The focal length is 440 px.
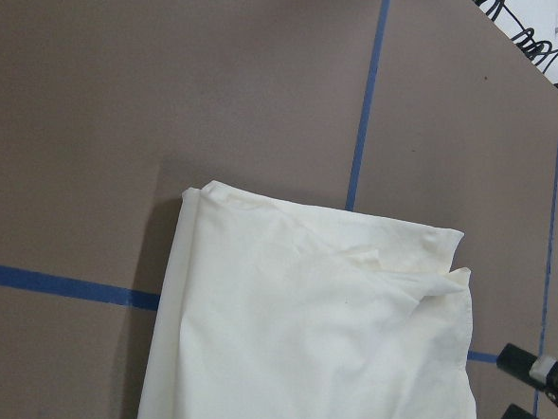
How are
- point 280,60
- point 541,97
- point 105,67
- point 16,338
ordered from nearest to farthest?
point 16,338 → point 105,67 → point 280,60 → point 541,97

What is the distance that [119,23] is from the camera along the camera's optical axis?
0.273 m

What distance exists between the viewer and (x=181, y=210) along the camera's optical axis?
0.287 m

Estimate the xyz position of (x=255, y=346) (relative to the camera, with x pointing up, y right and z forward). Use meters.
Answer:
(-0.095, -0.016, 0.308)

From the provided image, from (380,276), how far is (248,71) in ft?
0.674

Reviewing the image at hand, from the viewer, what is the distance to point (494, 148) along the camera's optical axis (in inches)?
20.91

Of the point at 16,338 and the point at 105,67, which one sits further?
the point at 105,67

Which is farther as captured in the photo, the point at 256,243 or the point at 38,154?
the point at 256,243

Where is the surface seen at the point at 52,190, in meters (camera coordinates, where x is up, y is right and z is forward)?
(0.011, -0.126, 0.246)

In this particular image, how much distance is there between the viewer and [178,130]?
292mm

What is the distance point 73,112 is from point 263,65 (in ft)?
0.472

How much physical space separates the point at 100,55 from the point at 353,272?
0.244m

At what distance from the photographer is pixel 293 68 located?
35.2 centimetres

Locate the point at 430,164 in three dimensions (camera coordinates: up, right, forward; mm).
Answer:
(47, 157, 456)

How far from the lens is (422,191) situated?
1.458 ft

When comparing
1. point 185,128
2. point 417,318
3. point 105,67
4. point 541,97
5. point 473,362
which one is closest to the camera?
point 105,67

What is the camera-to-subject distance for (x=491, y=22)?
21.47 inches

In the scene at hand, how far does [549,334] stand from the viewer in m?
0.588

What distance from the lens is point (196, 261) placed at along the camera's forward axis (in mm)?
288

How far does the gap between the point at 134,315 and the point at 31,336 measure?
0.055 meters

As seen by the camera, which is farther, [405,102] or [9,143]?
[405,102]

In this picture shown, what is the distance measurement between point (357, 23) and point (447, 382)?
1.173 feet

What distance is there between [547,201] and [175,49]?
1.802 ft
